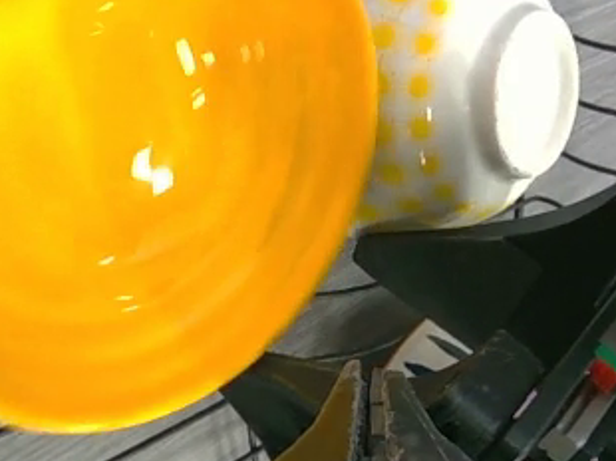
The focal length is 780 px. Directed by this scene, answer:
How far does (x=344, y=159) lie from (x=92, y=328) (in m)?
0.077

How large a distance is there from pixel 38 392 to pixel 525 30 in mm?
166

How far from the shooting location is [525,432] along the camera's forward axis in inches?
5.77

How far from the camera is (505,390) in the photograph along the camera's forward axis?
150mm

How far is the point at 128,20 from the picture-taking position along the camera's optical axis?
0.194m

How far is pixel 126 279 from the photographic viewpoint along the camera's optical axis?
20.2cm

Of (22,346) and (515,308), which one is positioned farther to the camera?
(515,308)

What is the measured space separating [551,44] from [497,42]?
0.025 meters

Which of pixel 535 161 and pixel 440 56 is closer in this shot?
pixel 440 56

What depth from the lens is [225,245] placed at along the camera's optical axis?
21.5cm

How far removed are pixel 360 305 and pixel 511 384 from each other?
17.8 centimetres

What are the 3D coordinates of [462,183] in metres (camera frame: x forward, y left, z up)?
(0.243, -0.049, 0.015)

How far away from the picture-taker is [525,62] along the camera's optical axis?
234 millimetres

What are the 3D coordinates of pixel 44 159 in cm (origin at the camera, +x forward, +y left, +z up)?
(19.2, 6.1, 1.6)

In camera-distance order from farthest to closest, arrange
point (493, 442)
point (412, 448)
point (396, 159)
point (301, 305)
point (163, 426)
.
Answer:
1. point (163, 426)
2. point (396, 159)
3. point (301, 305)
4. point (493, 442)
5. point (412, 448)

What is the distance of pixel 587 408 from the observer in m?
0.152

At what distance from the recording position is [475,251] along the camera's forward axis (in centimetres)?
24.4

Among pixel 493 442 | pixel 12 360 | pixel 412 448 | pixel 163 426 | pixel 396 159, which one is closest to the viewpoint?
pixel 412 448

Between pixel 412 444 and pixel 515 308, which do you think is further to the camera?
pixel 515 308

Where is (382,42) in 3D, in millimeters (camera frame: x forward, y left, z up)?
(226, -22, 53)

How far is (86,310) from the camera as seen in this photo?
0.194 metres

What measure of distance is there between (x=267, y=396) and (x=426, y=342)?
12.0 centimetres

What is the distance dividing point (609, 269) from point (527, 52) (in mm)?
70
